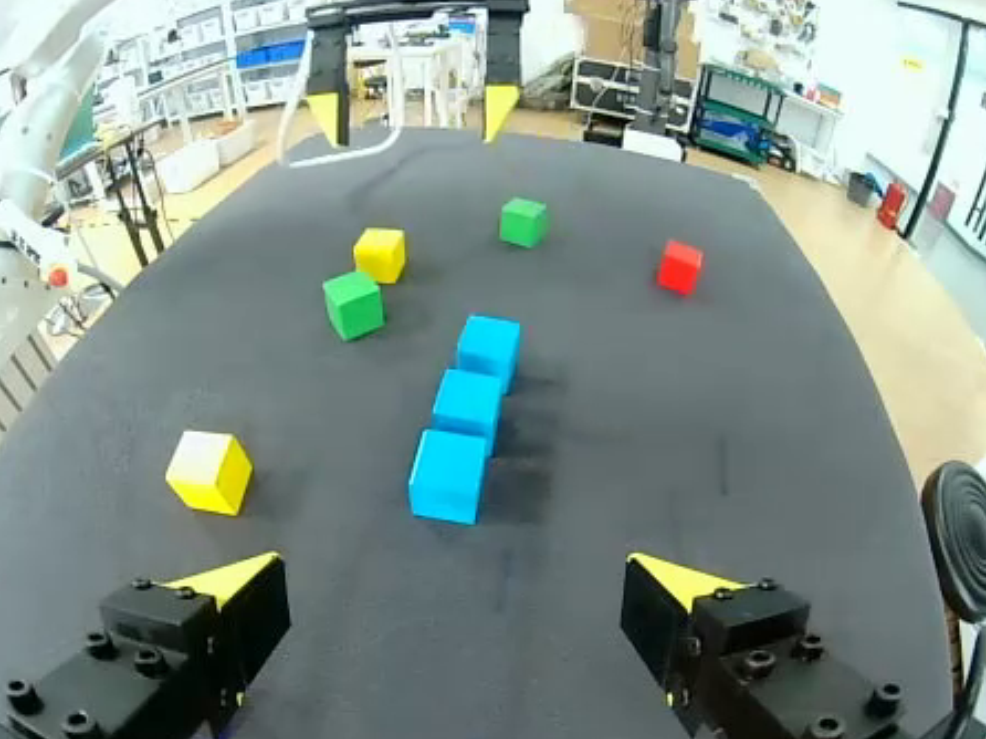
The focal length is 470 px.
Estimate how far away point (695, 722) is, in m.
0.063
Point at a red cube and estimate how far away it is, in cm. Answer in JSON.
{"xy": [682, 264], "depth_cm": 32.9}
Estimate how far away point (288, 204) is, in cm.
43.9
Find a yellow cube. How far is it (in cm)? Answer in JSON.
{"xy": [208, 470], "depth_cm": 19.1}
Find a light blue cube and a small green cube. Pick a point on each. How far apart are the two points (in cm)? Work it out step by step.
Light blue cube: at (449, 463), depth ≈ 20.1 cm
Small green cube: at (525, 215), depth ≈ 36.1 cm
Offset across the image ≈ 18.5 cm
Depth offset = 36.1 - 20.1 = 16.0 cm
Distance = √(offset across the image² + depth offset²) = √(18.5² + 16.0²) = 24.5 cm
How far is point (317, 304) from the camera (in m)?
0.323
